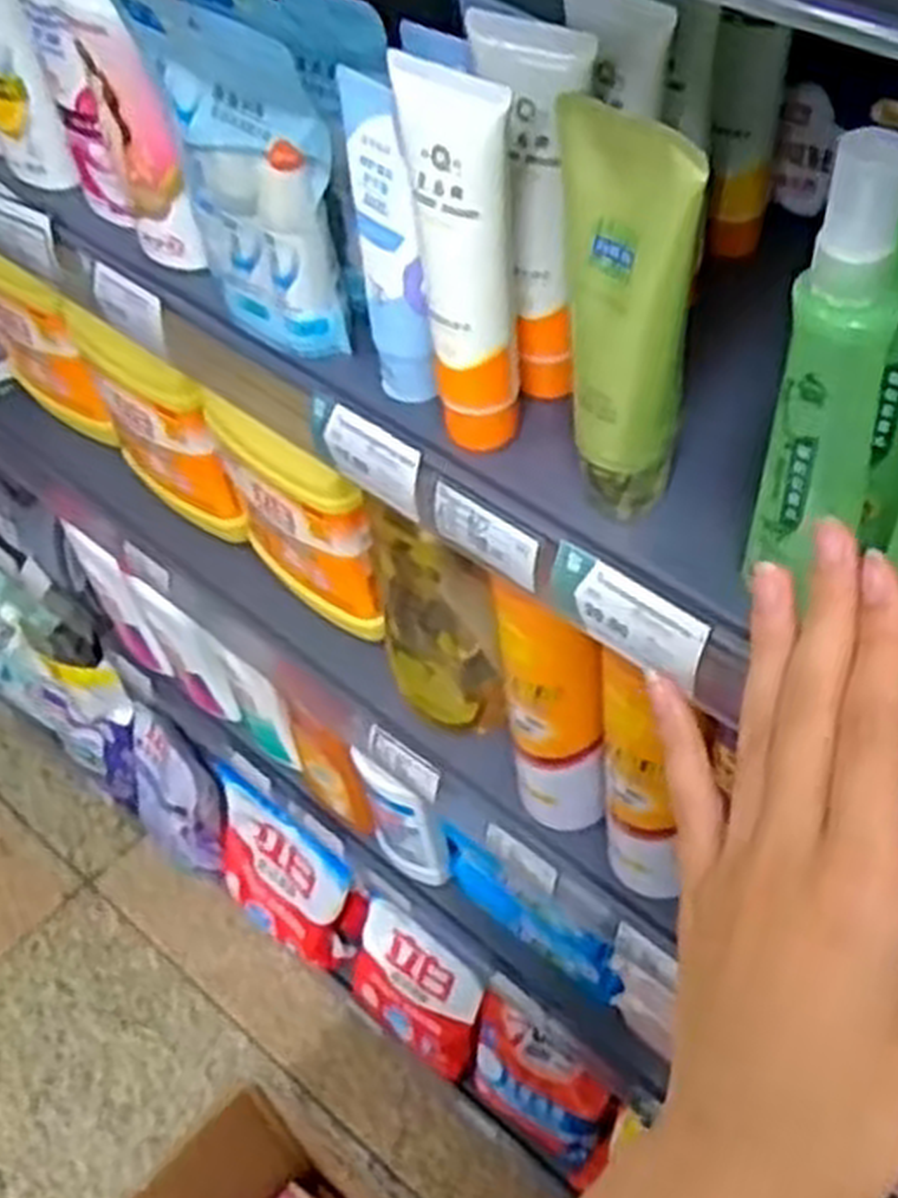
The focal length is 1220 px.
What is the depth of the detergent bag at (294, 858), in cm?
138.1
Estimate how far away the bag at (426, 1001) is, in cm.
131.9
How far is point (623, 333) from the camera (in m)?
0.425
